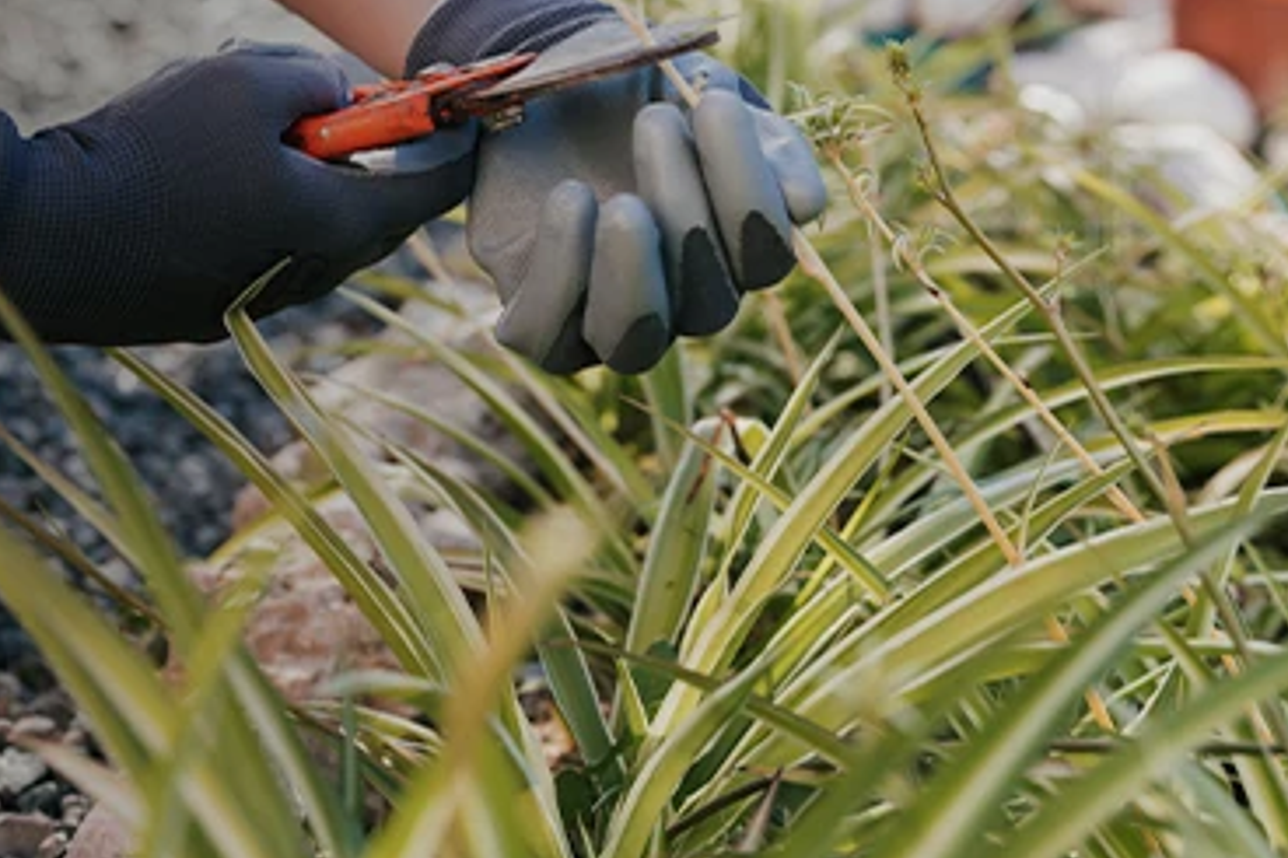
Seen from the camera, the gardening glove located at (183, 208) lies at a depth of 977mm.
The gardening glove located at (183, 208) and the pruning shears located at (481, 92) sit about 101mm from each other.
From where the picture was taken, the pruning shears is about 981mm away.
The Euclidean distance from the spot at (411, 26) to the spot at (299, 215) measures 128mm.
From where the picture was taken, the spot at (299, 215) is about 979mm away.
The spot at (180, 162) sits 978mm from the camera.
